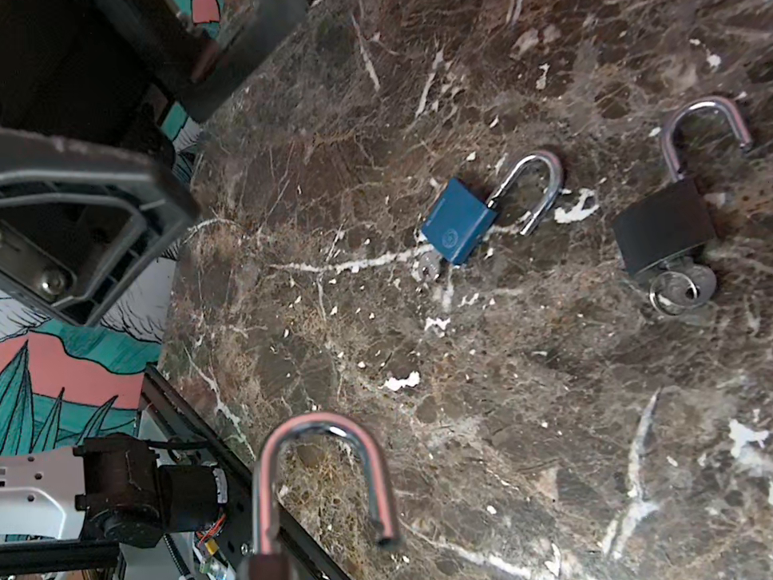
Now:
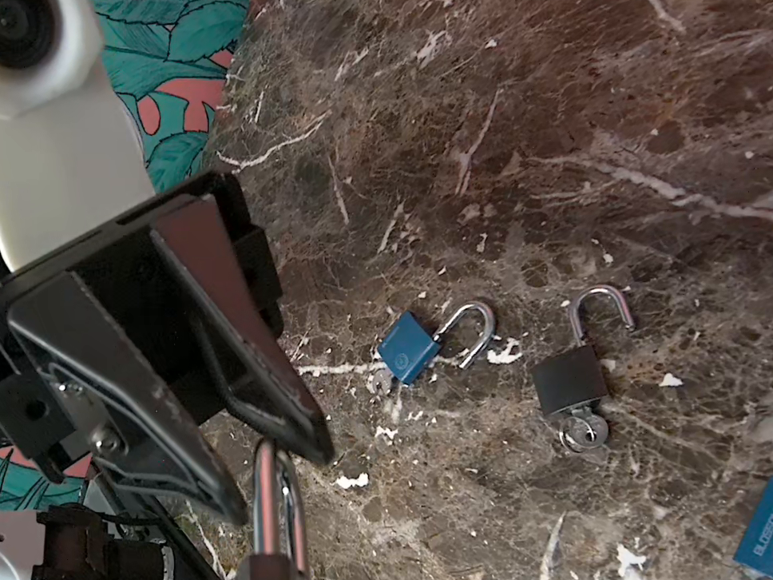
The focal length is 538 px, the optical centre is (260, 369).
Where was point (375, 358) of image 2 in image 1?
[420, 240]
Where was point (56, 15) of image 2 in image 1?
moved
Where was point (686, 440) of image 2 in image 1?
out of view
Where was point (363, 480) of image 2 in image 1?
[414, 379]
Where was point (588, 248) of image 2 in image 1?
[686, 53]
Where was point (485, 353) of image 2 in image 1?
[552, 212]
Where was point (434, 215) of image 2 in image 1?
[481, 55]
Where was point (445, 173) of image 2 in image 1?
out of view
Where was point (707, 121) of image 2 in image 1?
out of view
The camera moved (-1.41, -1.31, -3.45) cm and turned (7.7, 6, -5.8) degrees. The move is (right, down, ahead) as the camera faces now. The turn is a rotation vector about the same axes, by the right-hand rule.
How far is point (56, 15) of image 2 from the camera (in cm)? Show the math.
Same point in image 1: it moved, so can't triangulate
Depth ≈ 12.5 cm
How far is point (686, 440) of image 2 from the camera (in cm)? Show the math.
Same point in image 1: out of view, so can't triangulate
Depth ≈ 24.1 cm
